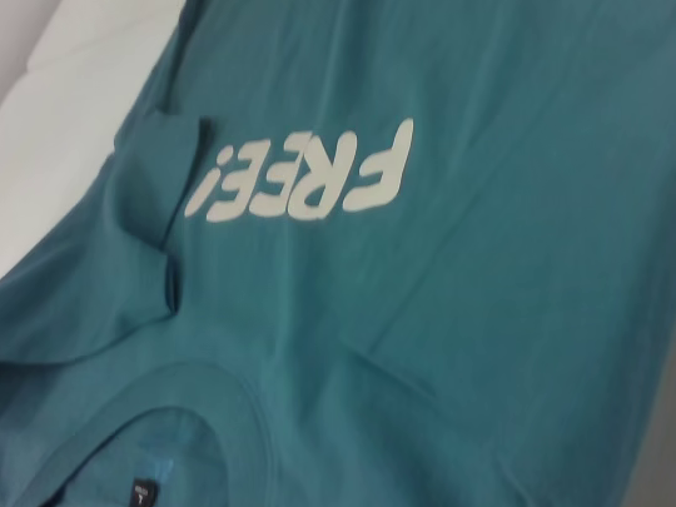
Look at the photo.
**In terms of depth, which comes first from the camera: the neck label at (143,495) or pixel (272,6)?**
neck label at (143,495)

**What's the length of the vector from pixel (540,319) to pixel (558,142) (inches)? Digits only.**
3.0

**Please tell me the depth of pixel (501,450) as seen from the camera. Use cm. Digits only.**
24.5

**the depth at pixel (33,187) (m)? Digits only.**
0.679

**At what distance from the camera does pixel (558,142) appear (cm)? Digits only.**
29.2

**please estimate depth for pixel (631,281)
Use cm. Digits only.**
24.3

